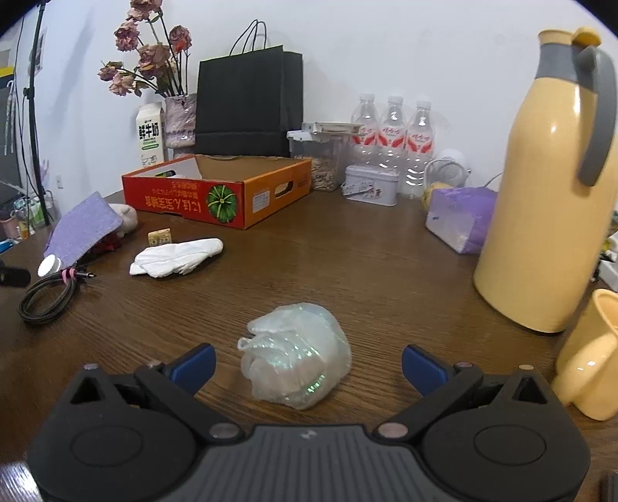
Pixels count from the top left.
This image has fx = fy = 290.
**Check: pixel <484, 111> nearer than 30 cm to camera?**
No.

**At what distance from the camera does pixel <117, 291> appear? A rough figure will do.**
26 cm.

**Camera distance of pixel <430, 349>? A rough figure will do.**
21 cm.

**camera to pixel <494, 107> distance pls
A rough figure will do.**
44 cm.

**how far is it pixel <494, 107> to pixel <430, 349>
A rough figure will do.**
57 cm.

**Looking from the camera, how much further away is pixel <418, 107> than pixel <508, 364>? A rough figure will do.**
30 cm.

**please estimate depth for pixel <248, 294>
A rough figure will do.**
27 cm.

